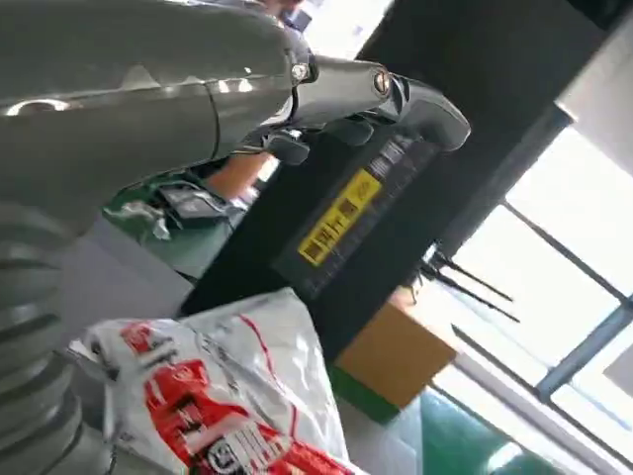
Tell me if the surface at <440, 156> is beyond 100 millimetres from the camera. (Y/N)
Y
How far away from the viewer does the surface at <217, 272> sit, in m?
0.35 metres
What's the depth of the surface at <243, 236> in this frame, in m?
0.34 metres
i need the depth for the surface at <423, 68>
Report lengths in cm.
27 centimetres
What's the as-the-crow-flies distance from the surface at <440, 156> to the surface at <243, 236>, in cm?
16 centimetres
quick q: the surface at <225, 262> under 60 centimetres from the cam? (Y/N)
Y
